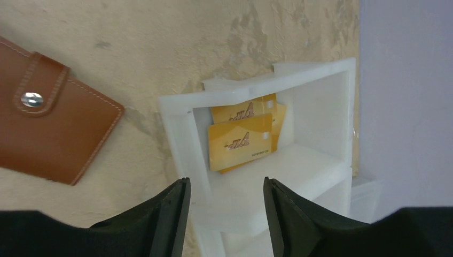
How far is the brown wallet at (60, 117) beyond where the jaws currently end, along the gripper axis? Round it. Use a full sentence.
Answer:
Ignoring sideways offset, the brown wallet at (60, 117) is ahead of the fingertips along the tool axis by 4 cm.
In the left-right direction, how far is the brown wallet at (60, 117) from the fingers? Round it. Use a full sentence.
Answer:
In the left-right direction, the brown wallet at (60, 117) is displaced from the claw by 12 cm to the left.
